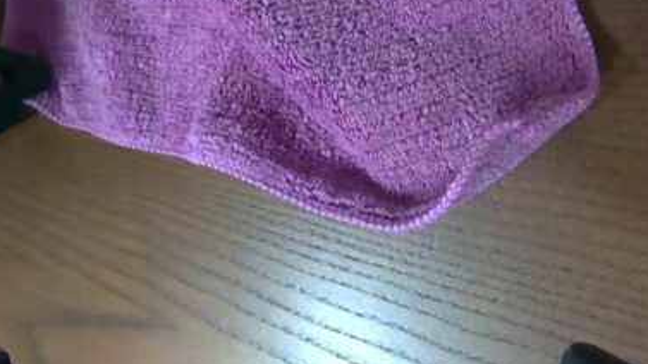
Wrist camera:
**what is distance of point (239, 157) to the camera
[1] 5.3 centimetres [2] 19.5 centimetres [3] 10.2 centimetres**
2

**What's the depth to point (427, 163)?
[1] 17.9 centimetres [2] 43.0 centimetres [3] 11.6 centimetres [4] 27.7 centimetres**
1

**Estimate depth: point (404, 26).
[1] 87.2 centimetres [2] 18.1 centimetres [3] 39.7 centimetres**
2

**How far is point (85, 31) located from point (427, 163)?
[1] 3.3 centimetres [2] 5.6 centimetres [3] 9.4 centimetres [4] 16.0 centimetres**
4

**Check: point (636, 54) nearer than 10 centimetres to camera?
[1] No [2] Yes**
1

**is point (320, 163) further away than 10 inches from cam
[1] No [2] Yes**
1

